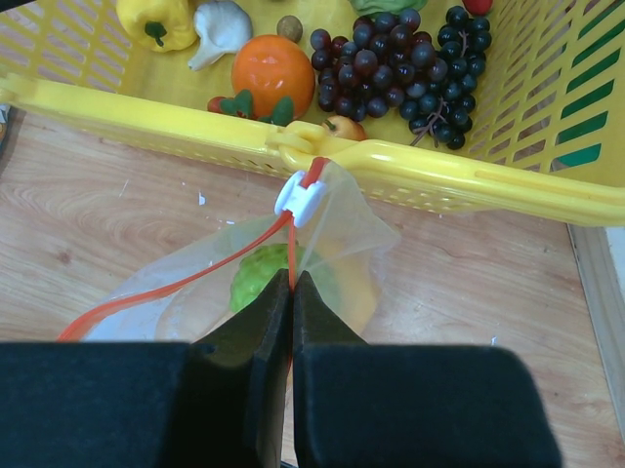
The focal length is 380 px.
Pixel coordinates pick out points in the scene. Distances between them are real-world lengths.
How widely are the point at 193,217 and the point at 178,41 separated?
19.0cm

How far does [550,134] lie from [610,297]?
0.640 ft

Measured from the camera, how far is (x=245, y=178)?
41.1 cm

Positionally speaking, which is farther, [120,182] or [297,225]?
[120,182]

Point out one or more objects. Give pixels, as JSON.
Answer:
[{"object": "zipper", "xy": [177, 285]}]

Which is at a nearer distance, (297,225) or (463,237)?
(297,225)

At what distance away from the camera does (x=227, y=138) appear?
0.559ft

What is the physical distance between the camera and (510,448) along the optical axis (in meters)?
0.028

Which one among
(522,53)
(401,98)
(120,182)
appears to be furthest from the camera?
(120,182)

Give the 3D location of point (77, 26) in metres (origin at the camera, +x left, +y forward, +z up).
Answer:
(0.219, 0.354, 0.193)

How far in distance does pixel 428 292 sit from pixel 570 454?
19.4 cm

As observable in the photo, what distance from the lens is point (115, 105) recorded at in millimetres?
179

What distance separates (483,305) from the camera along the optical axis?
14.58 inches

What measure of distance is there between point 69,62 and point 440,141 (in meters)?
0.361

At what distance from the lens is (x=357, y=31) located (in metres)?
0.353

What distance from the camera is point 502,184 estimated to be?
147 millimetres

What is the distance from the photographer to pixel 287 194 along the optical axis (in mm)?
115

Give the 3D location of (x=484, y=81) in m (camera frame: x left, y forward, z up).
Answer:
(-0.171, 0.367, 0.146)
